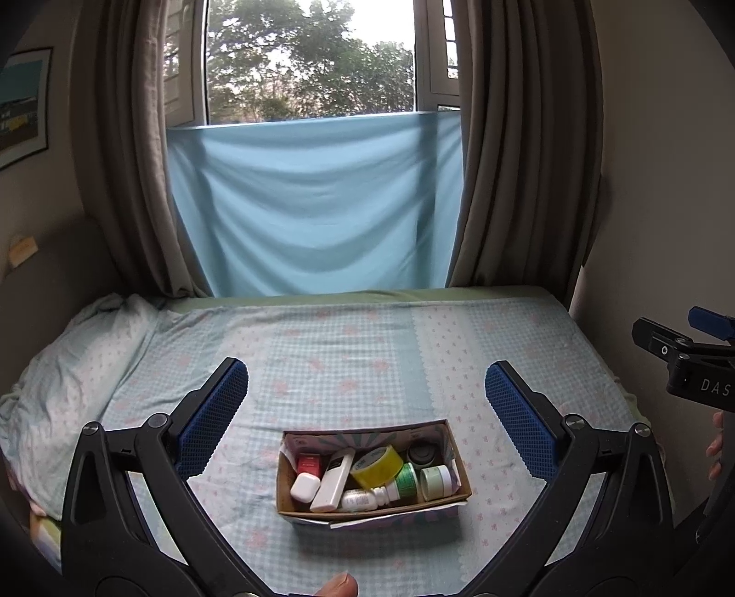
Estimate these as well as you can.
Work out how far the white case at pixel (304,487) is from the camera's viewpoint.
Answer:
It's roughly 384 mm from the lens.
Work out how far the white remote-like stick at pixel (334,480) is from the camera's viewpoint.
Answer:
It's roughly 397 mm from the lens.
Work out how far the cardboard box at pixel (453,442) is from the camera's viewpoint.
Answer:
It's roughly 427 mm from the lens.
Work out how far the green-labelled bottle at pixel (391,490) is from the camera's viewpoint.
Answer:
It's roughly 384 mm from the lens.
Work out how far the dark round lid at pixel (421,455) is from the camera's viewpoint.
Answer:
It's roughly 451 mm from the lens.
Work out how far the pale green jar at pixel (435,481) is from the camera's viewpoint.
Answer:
It's roughly 386 mm from the lens.
